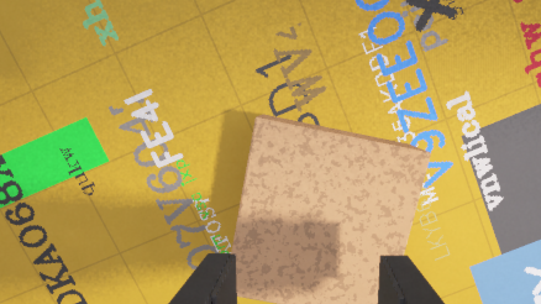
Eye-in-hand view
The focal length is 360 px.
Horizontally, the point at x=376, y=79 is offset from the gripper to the right.
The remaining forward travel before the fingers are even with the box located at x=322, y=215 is 34mm.
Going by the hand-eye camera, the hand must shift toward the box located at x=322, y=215 up.
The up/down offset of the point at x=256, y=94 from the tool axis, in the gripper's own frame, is 64mm up.
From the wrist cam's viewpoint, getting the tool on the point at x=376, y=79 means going up.
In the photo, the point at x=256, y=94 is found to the left of the gripper.
